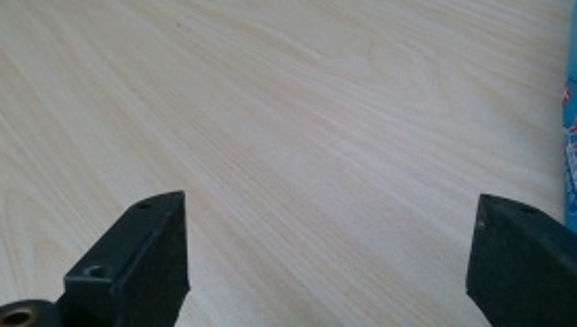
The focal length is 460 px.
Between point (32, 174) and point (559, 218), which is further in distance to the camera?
point (32, 174)

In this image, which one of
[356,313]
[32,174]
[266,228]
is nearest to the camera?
[356,313]

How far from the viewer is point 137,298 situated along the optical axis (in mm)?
71

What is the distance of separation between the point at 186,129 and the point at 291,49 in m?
0.071

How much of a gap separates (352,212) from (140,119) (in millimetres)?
125

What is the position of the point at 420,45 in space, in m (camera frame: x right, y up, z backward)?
(0.064, 0.057, -0.226)

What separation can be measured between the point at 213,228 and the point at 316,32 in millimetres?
127

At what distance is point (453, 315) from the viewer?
0.463 feet

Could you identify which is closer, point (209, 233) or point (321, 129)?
point (209, 233)

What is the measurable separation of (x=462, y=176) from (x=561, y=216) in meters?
0.035

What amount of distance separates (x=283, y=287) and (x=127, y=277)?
0.098 metres

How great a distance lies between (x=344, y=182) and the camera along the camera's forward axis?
183mm

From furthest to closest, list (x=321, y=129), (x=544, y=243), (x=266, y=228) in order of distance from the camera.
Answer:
1. (x=321, y=129)
2. (x=266, y=228)
3. (x=544, y=243)

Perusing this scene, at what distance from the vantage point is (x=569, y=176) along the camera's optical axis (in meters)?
0.147

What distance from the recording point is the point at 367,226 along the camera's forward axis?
0.550ft

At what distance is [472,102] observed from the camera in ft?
0.643

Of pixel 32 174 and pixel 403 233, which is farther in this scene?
pixel 32 174

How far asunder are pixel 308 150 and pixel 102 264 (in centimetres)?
13.5

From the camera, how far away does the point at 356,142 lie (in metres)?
0.195

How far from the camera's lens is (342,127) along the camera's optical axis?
202 mm

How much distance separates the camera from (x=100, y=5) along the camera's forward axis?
325 mm

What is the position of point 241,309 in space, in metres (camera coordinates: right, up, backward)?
(-0.017, -0.051, -0.157)

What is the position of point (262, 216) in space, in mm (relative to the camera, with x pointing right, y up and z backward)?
(-10, -21, -181)
